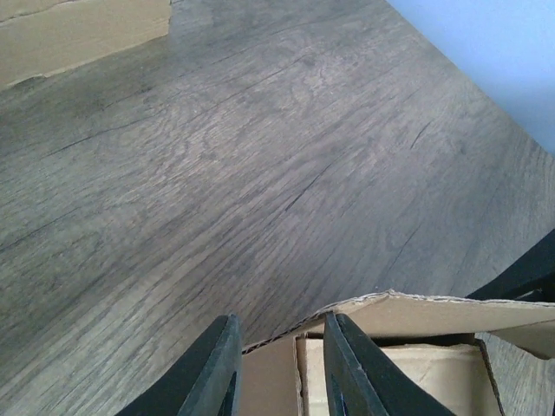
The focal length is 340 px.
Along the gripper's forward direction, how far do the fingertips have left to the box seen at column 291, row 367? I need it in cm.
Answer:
Looks like 2 cm.
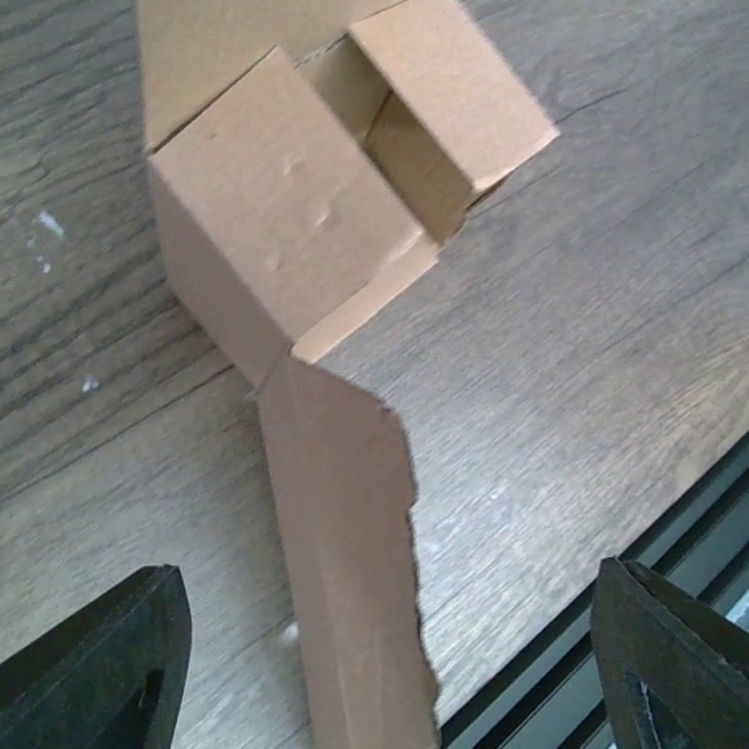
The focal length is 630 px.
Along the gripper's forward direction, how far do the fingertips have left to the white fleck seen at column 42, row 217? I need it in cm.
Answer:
Looks like 17 cm.
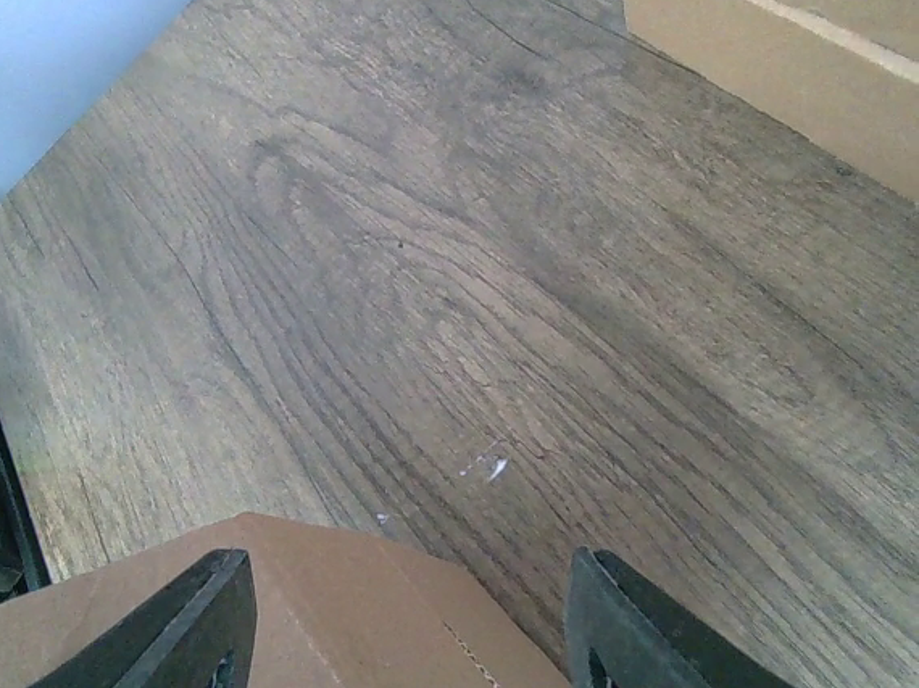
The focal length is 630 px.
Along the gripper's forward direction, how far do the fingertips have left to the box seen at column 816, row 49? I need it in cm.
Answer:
Looks like 20 cm.
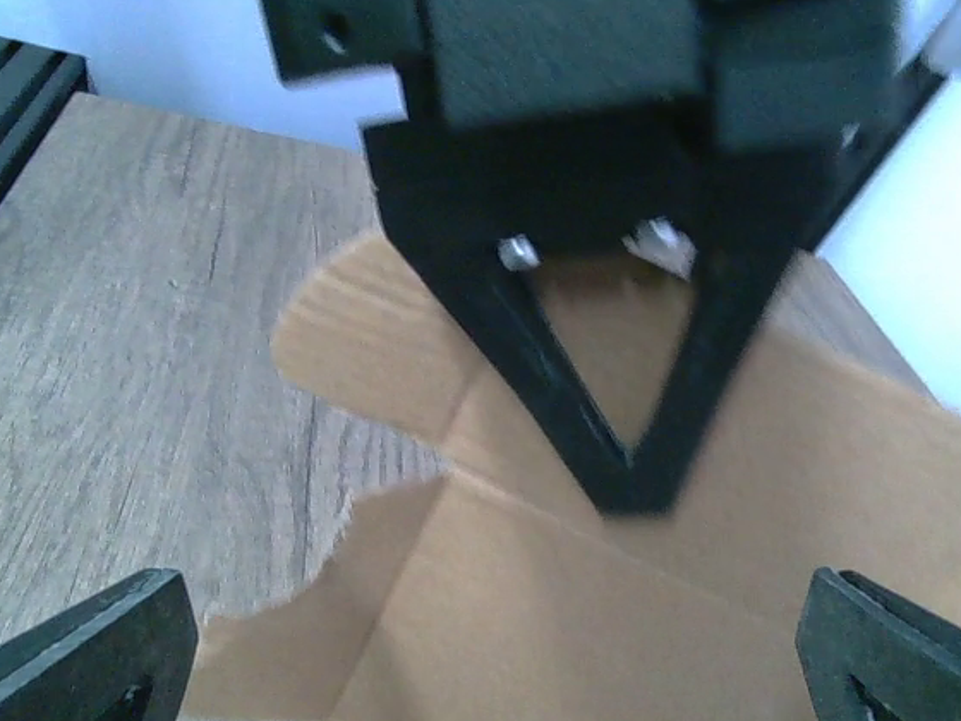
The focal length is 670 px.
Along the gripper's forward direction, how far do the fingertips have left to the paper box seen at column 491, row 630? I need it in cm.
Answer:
Looks like 5 cm.
